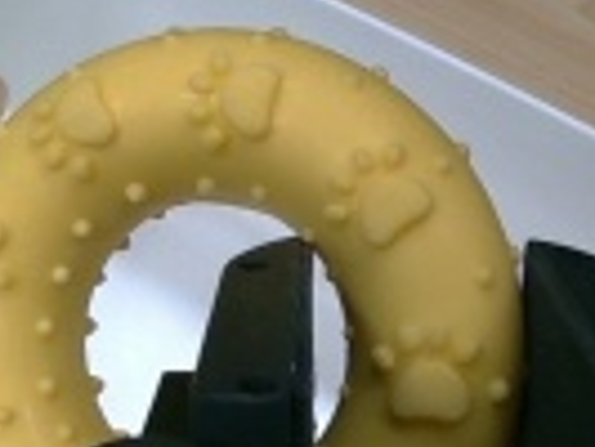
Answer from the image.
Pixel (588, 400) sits 7.9 cm from the camera.
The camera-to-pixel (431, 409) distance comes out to 9.2 cm.
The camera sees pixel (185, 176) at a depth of 9.9 cm.
